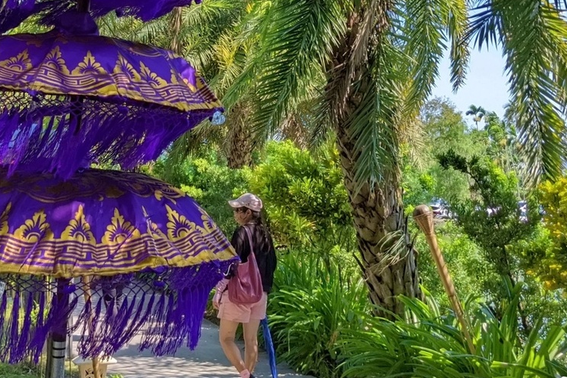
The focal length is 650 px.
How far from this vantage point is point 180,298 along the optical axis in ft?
7.21

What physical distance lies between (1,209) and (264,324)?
15.3ft

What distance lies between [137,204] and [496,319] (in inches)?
175

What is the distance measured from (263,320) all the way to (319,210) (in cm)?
243

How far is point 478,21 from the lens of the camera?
179 inches

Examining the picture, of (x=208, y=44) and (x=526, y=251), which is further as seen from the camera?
(x=208, y=44)

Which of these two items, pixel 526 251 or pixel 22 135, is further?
pixel 526 251

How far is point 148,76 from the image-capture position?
2101mm

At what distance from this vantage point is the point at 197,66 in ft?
43.6

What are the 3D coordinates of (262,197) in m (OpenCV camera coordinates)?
(-0.31, 0.12, 9.01)

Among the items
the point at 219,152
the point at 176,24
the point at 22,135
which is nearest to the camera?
the point at 22,135

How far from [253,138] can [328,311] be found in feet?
8.41

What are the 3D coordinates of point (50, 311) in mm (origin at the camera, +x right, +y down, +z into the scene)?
(-741, 389, 2028)

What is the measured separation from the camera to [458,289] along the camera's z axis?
853 centimetres

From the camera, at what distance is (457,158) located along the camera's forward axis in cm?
616

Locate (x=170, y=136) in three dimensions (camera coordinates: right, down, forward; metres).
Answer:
(-0.43, -0.20, 2.43)

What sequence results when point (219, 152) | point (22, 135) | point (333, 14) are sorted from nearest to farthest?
1. point (22, 135)
2. point (333, 14)
3. point (219, 152)

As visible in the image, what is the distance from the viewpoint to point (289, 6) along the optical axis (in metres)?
4.57

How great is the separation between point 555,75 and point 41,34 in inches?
200

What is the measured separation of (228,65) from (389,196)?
21.8ft

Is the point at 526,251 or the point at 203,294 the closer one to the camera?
the point at 203,294

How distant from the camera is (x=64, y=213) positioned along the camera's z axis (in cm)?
192

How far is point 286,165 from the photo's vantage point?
866 cm
